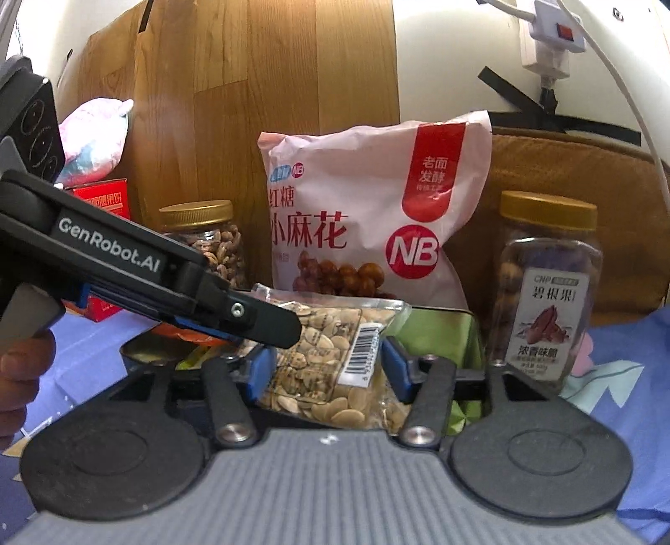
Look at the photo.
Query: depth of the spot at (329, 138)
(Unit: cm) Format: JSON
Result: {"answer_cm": 27.3}
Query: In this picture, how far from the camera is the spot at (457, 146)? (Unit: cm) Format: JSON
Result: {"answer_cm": 23.4}
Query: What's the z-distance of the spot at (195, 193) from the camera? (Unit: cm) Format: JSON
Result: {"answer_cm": 39.5}
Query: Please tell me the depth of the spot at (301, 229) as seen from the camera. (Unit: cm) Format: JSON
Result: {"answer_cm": 28.4}
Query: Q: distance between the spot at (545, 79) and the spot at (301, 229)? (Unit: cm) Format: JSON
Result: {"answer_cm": 30.2}
